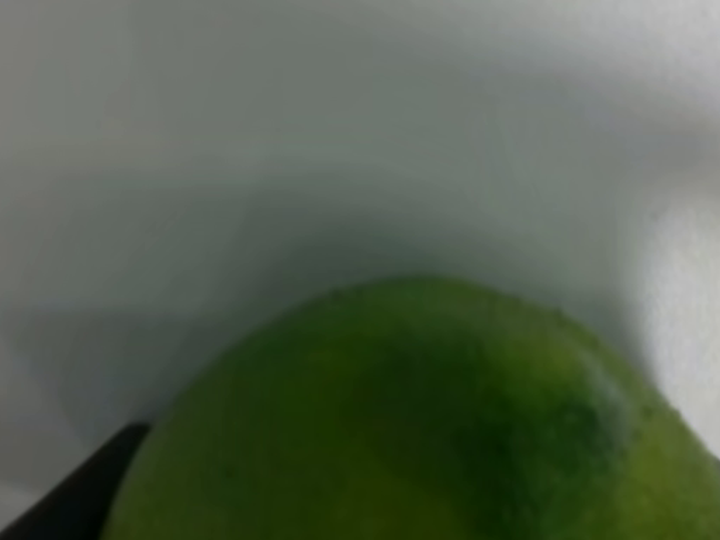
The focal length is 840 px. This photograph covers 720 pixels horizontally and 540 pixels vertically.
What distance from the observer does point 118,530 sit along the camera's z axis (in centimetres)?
8.5

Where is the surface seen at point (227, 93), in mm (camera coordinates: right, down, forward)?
(-14, -18, 89)

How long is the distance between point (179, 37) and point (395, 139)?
0.02 metres

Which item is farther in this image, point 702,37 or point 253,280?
point 253,280

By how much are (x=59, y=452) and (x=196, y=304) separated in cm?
3.4

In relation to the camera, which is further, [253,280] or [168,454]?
[253,280]

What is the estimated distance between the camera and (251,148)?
0.09m

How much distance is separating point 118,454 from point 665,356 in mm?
68

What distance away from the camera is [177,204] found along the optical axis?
0.316 ft

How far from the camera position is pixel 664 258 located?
95mm

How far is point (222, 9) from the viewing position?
8.6cm

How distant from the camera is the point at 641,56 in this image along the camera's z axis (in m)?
0.08

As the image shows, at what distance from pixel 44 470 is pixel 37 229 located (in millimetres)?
40

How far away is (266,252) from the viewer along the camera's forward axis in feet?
0.33

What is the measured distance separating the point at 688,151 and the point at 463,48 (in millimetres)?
26

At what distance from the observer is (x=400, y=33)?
85 millimetres

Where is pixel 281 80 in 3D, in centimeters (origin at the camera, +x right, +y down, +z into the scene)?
(-0.8, -1.9, 8.8)

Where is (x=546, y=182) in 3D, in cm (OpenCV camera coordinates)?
(2.0, -1.0, 9.2)

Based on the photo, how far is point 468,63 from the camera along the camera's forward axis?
8.6 cm
